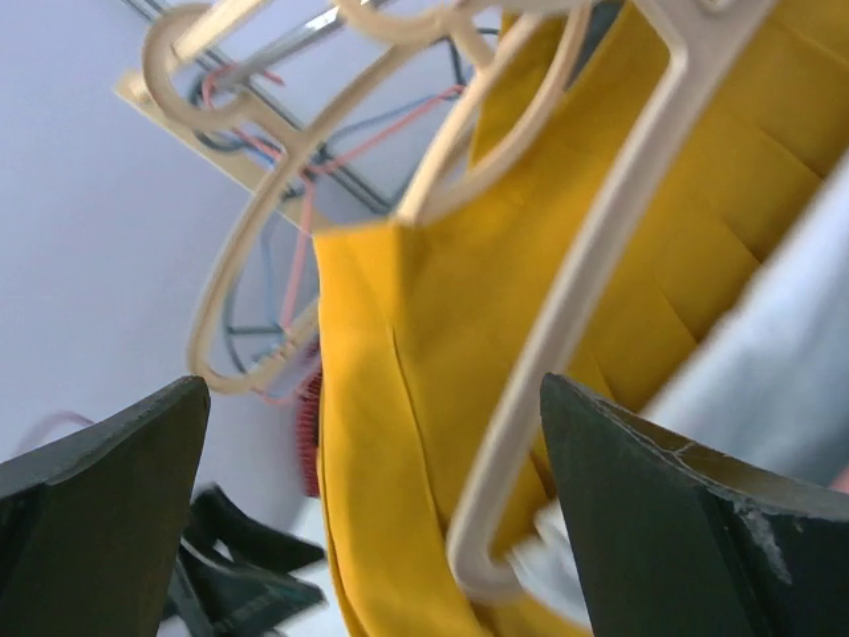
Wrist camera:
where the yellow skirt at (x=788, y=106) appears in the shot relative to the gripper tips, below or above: Above.
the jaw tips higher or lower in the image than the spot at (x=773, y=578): Higher.
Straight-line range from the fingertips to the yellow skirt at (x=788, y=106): 0.22 metres.
